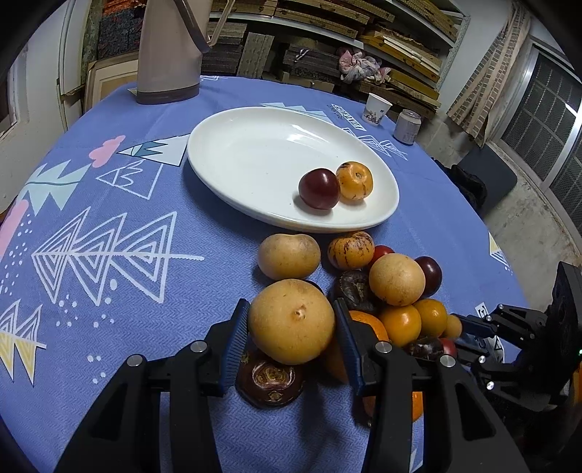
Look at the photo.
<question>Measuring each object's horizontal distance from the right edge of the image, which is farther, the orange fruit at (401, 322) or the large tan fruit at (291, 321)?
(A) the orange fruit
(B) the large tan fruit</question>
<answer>(B)</answer>
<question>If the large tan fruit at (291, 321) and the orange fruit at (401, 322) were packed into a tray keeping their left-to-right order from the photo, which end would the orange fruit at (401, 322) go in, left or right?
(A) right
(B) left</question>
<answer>(A)</answer>
